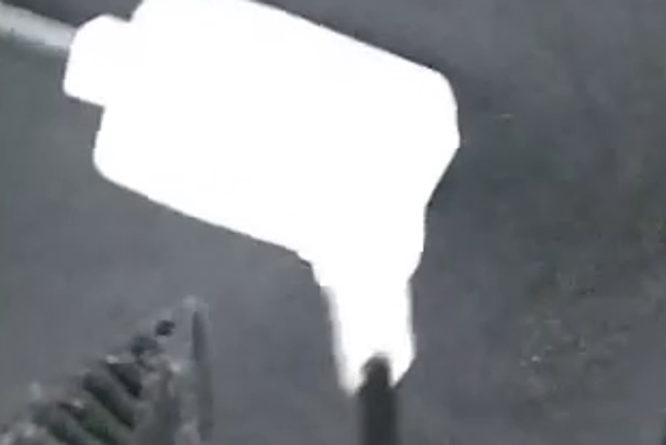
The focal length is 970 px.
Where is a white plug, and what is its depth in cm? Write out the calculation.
Position in the image: (267, 132)
Edge pixels: (139, 7), (420, 256)
Span in pixels = sqrt((420 - 139)**2 + (256 - 7)**2) = 375 px
Real span ~ 6.3 cm
Distance from the camera = focal length * real span / span in pixels = 970 * 6.3 / 375 = 16.3 cm
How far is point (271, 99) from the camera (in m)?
0.154
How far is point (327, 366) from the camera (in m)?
0.187
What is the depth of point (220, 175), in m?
0.158
